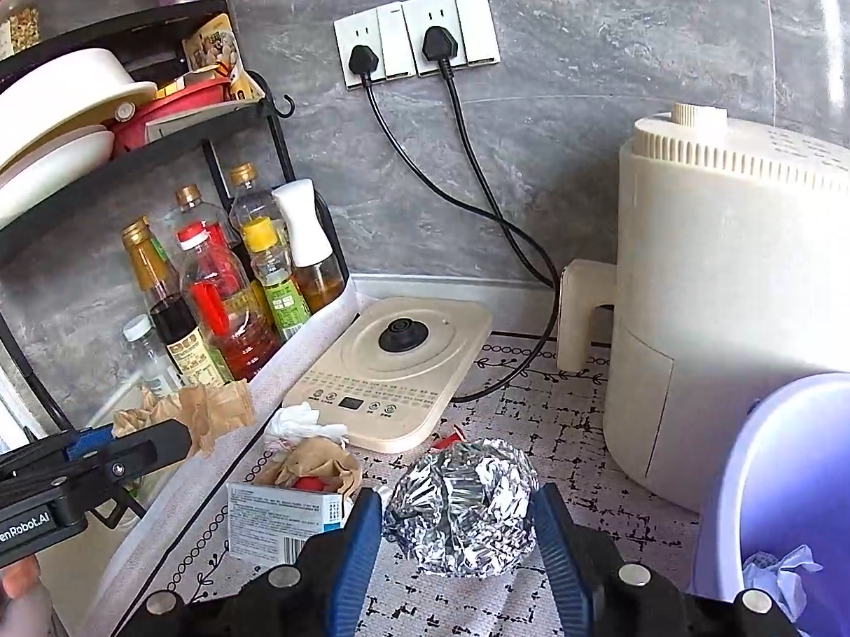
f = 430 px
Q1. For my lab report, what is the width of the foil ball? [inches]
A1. about 1.6 in

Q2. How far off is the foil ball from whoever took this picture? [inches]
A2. about 4.4 in

